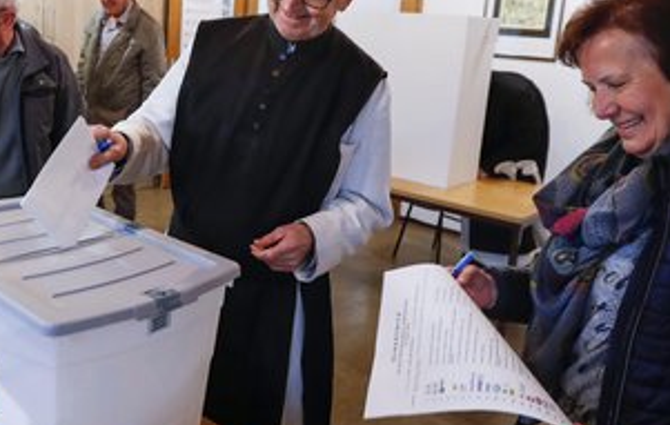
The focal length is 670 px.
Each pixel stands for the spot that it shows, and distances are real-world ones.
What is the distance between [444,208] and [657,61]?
2278mm

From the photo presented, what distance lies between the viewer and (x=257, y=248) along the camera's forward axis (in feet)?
4.15

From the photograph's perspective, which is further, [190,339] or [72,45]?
[72,45]

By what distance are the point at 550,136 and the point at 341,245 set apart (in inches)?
166

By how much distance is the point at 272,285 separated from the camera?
1534mm

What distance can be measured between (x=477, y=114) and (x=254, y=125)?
2302 mm

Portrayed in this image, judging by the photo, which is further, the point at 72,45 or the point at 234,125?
the point at 72,45

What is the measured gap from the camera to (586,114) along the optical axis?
5.16 m

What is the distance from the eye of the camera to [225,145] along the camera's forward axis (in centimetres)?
154

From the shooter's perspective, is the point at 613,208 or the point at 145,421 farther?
the point at 613,208

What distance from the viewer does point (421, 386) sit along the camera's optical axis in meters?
0.89

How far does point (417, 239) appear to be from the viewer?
5.40 m

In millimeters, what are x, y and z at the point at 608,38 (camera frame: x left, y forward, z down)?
(-397, 1120, -266)

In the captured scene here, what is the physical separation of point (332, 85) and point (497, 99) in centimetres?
305

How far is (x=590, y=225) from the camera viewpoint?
45.5 inches

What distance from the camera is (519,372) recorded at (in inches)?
37.0

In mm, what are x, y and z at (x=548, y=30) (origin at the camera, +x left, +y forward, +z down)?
(-1500, 5334, -1353)

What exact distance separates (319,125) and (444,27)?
6.67ft

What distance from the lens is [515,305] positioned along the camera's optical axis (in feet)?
4.60

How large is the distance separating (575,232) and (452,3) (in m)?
4.72

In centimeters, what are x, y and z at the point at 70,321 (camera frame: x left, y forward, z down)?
(30, 73, 13)

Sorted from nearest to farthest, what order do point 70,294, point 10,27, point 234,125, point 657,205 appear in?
point 70,294, point 657,205, point 234,125, point 10,27

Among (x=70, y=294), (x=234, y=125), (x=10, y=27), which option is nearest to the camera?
(x=70, y=294)
